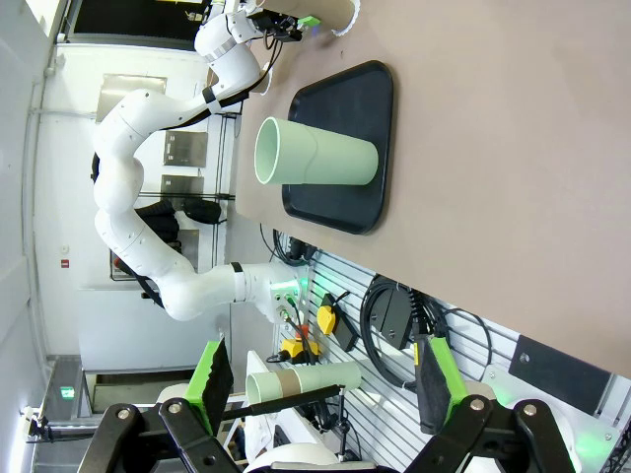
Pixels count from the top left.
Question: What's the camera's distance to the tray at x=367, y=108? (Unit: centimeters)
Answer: 51.3

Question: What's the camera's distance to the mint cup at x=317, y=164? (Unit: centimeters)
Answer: 44.7

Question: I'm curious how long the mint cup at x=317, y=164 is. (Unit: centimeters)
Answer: 17.3

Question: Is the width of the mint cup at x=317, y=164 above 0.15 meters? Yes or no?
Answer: no

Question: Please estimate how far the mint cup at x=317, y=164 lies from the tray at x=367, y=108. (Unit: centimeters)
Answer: 14.5

